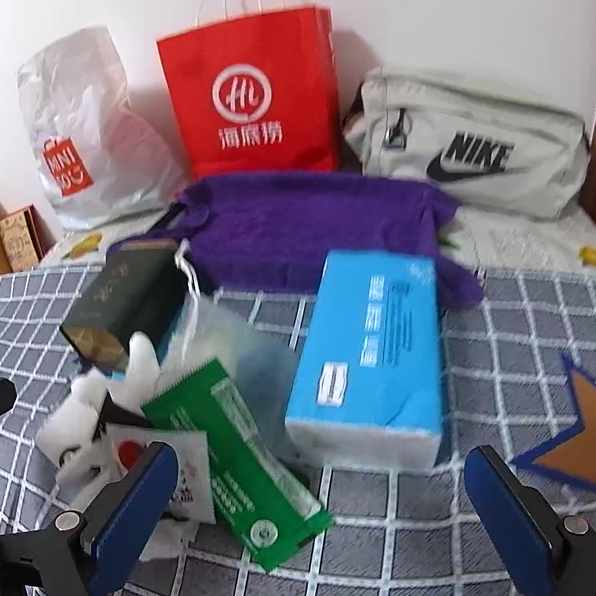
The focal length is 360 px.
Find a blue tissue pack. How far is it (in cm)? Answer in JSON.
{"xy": [366, 400], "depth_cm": 19.5}
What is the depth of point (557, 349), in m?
0.271
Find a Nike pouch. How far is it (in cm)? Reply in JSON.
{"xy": [499, 149], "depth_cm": 37.6}
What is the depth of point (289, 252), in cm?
38.3
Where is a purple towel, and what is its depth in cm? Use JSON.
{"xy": [259, 231], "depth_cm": 41.7}
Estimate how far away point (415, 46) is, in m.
0.409
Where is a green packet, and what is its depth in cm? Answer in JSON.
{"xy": [262, 500], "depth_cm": 19.7}
